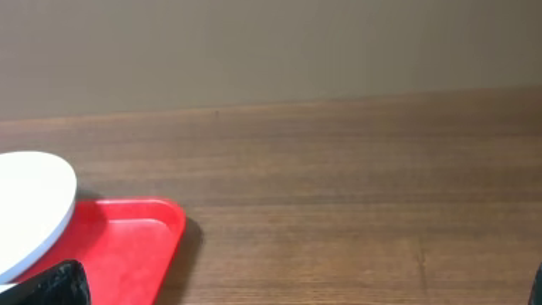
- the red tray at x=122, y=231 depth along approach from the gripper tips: 25 centimetres.
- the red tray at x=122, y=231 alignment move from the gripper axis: 16 centimetres to the left / 19 centimetres down.
